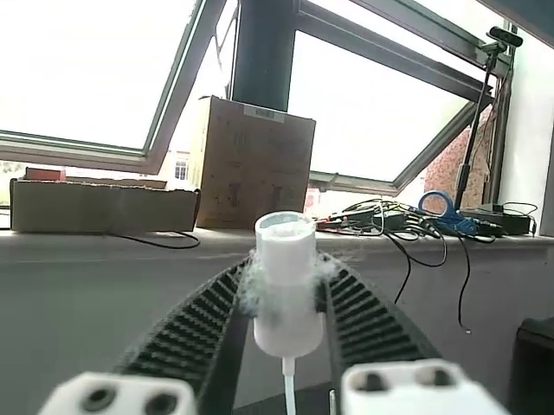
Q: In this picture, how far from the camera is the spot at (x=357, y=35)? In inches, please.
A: Depth: 45.4 in.
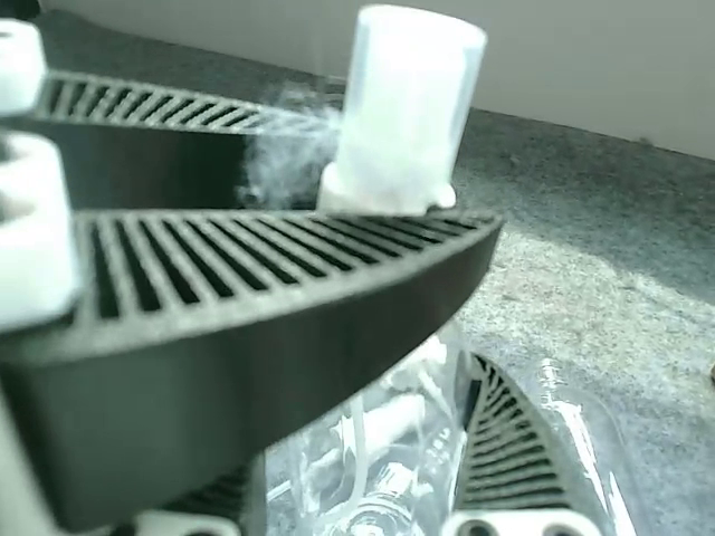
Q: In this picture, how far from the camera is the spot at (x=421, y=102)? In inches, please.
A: Depth: 2.8 in.
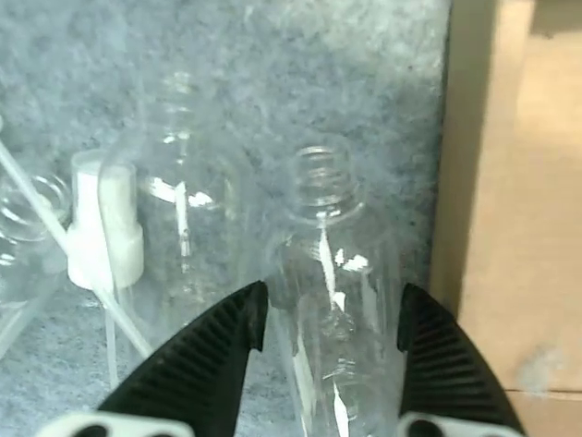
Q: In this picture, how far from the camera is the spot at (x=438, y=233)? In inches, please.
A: Depth: 5.1 in.
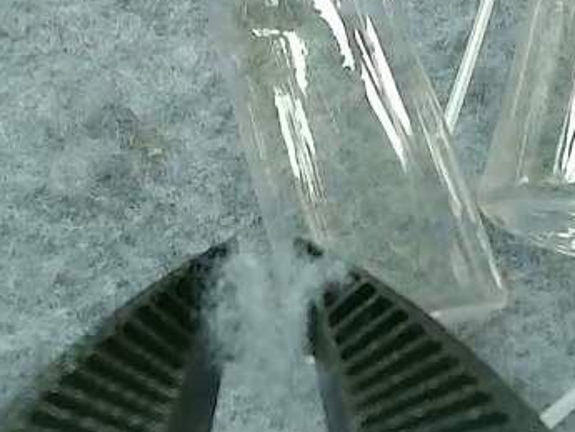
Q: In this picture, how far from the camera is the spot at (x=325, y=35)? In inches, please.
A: Depth: 6.3 in.
